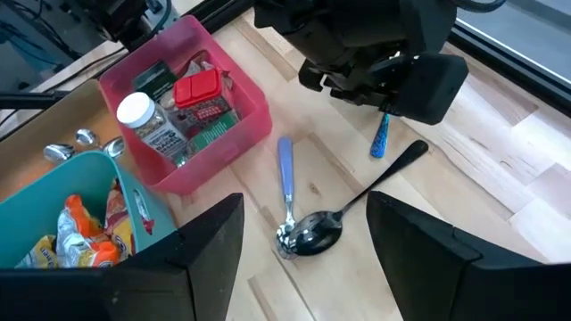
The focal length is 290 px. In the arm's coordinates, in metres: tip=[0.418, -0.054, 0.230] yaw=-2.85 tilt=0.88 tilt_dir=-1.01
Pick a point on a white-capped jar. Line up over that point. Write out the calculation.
White-capped jar: pixel (141, 116)
Where the gripper would land: (362, 275)
Gap right in the image ≈ -0.229 m
Gap up in the image ≈ 0.173 m
Image right, in the arm's axes = (cos(yaw), sin(yaw)) = (cos(-2.85), sin(-2.85)) = (-0.958, -0.287)
Image up, in the arm's axes = (-sin(yaw), cos(yaw)) = (0.287, -0.958)
Move = gap right * image right + gap up * image up = -0.229 * (-0.958, -0.287) + 0.173 * (0.287, -0.958) = (0.269, -0.100) m
New position = tip + move = (0.418, -0.054) + (0.269, -0.100) = (0.687, -0.154) m
Distance to move = sqrt(0.269^2 + (-0.100)^2) = 0.287 m
Already lined up (within 0.02 m)? 0.287 >= 0.02, so no
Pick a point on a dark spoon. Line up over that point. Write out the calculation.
Dark spoon: pixel (316, 232)
Where the gripper would land: (362, 275)
Gap right in the image ≈ -0.043 m
Gap up in the image ≈ 0.044 m
Image right, in the arm's axes = (cos(yaw), sin(yaw)) = (cos(-2.85), sin(-2.85)) = (-0.958, -0.287)
Image up, in the arm's axes = (-sin(yaw), cos(yaw)) = (0.287, -0.958)
Move = gap right * image right + gap up * image up = -0.043 * (-0.958, -0.287) + 0.044 * (0.287, -0.958) = (0.054, -0.030) m
New position = tip + move = (0.418, -0.054) + (0.054, -0.030) = (0.472, -0.084) m
Distance to move = sqrt(0.054^2 + (-0.030)^2) = 0.062 m
Already lined up (within 0.02 m)? 0.062 >= 0.02, so no
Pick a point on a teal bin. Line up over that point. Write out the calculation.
Teal bin: pixel (82, 177)
Where the gripper would land: (362, 275)
Gap right in the image ≈ -0.305 m
Gap up in the image ≈ 0.106 m
Image right, in the arm's axes = (cos(yaw), sin(yaw)) = (cos(-2.85), sin(-2.85)) = (-0.958, -0.287)
Image up, in the arm's axes = (-sin(yaw), cos(yaw)) = (0.287, -0.958)
Move = gap right * image right + gap up * image up = -0.305 * (-0.958, -0.287) + 0.106 * (0.287, -0.958) = (0.323, -0.014) m
New position = tip + move = (0.418, -0.054) + (0.323, -0.014) = (0.741, -0.068) m
Distance to move = sqrt(0.323^2 + (-0.014)^2) = 0.323 m
Already lined up (within 0.02 m)? 0.323 >= 0.02, so no
